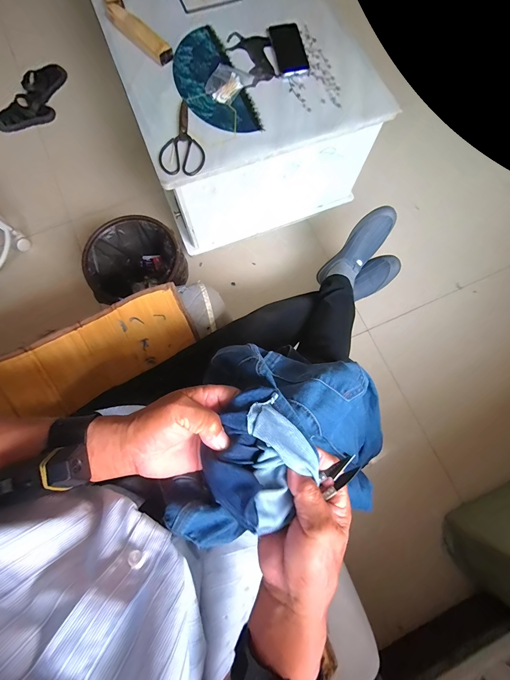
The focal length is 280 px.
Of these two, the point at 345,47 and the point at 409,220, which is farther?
the point at 409,220

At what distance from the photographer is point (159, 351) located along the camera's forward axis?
556 mm

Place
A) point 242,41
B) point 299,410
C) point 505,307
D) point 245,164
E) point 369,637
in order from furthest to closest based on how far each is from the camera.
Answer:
point 505,307, point 242,41, point 245,164, point 369,637, point 299,410

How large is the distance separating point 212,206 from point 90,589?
31.24 inches

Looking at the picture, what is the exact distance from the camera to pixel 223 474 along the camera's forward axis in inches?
10.35

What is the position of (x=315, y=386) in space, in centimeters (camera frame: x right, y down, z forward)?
(7.7, 5.9, 35.3)

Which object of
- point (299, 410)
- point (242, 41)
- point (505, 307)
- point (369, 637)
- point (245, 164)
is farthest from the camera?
point (505, 307)

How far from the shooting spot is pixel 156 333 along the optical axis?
0.55 metres

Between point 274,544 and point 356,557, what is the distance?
0.82 metres

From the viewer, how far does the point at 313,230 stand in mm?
1000

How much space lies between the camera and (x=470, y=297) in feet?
3.34

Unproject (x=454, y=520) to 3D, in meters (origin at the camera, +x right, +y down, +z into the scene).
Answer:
(0.606, 0.548, 0.848)

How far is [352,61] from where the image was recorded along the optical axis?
718mm

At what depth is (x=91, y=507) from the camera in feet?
0.91

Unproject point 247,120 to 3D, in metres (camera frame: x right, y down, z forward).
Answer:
(-0.019, -0.520, 0.661)

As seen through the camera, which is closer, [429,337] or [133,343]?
[133,343]

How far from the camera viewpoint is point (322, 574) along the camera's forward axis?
241 millimetres

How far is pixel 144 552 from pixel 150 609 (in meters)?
0.04

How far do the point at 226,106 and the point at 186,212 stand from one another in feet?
0.85

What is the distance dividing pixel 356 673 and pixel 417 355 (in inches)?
35.67

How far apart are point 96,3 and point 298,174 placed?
0.68 metres

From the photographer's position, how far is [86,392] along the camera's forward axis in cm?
50.7

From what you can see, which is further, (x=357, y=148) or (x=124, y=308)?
(x=357, y=148)
